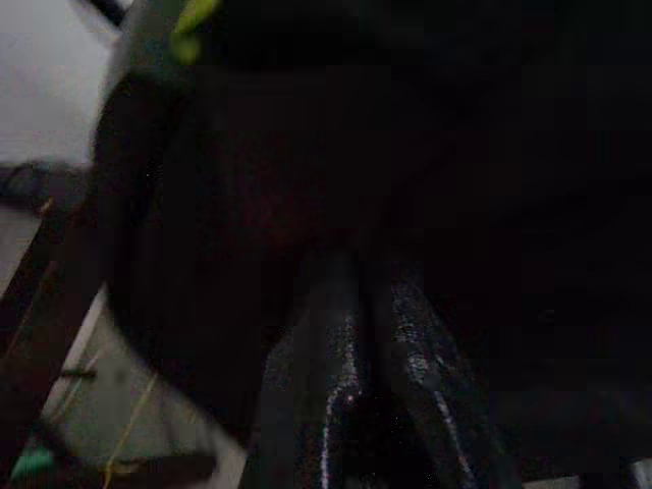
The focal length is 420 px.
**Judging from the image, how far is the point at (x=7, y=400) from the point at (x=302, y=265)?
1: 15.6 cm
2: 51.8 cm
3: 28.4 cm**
2: 51.8 cm

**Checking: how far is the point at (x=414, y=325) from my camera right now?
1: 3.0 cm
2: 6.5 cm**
2: 6.5 cm

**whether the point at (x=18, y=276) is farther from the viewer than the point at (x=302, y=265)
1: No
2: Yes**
2: Yes

